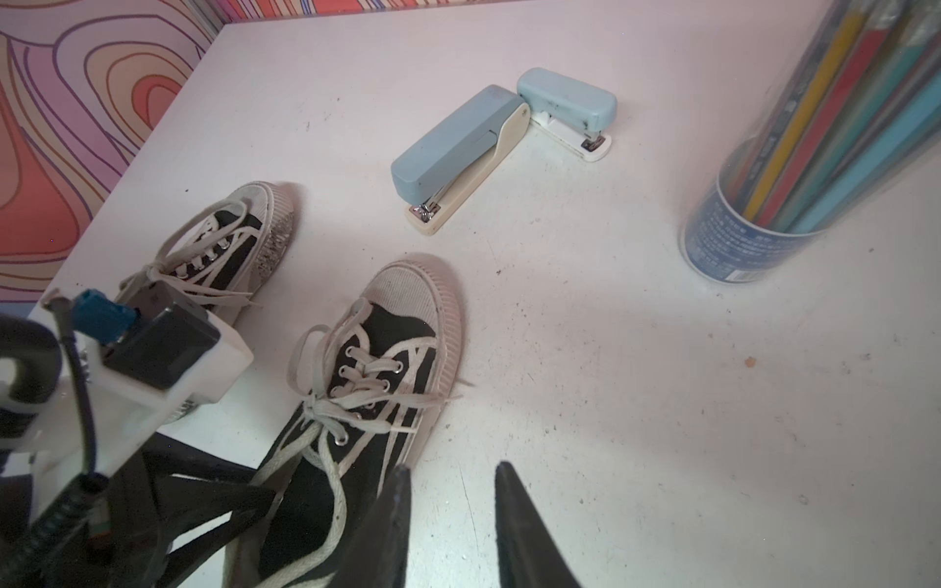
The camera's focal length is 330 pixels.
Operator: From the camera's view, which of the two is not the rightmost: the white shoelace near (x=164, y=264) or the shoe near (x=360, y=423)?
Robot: The white shoelace
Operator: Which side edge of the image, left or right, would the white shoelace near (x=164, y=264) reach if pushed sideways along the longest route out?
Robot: Right
